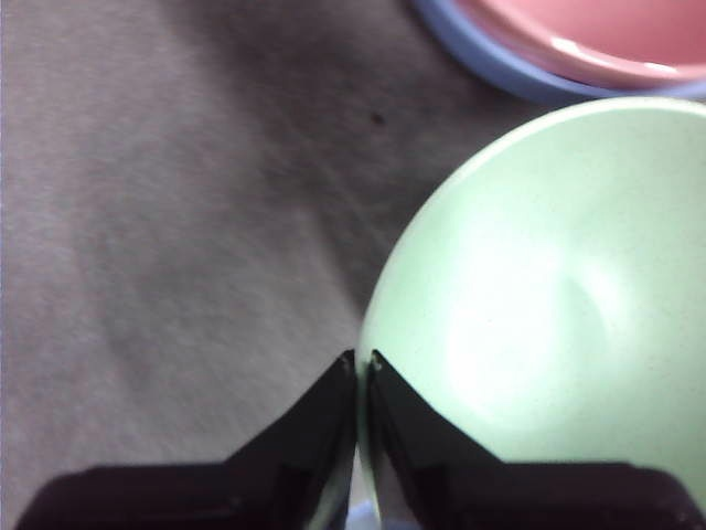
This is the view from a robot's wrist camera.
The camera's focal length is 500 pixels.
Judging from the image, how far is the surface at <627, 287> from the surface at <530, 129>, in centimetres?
approx. 6.4cm

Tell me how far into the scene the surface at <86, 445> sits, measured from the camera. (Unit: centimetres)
approx. 21.7cm

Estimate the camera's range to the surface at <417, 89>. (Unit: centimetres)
approx. 21.8cm

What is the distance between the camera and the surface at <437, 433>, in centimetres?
approx. 8.8cm

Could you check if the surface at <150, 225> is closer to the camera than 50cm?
yes

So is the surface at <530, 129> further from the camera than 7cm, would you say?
yes

